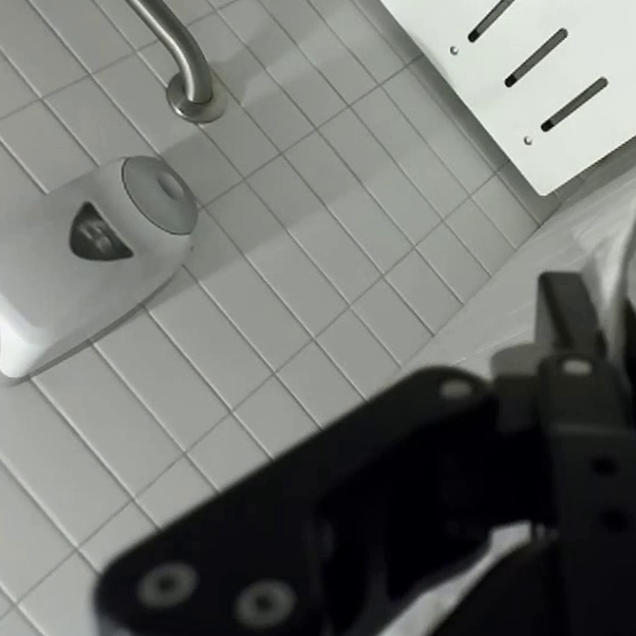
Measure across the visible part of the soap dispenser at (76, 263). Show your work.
Real size ≈ 15.2 cm
Endpoints: (36, 203), (116, 323)
Size in pixels = √((116 - 36)² + (323 - 203)²) = 144 px
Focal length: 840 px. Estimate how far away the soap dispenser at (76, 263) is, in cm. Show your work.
Depth = focal length × real size / size in pixels = 840 × 15.2 / 144 = 88.7 cm
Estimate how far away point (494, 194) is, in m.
1.382
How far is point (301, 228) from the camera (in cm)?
117.0
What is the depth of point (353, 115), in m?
1.294
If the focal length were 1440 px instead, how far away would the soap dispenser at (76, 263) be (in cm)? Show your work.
Depth = focal length × real size / size in pixels = 1440 × 15.2 / 144 = 152.0 cm
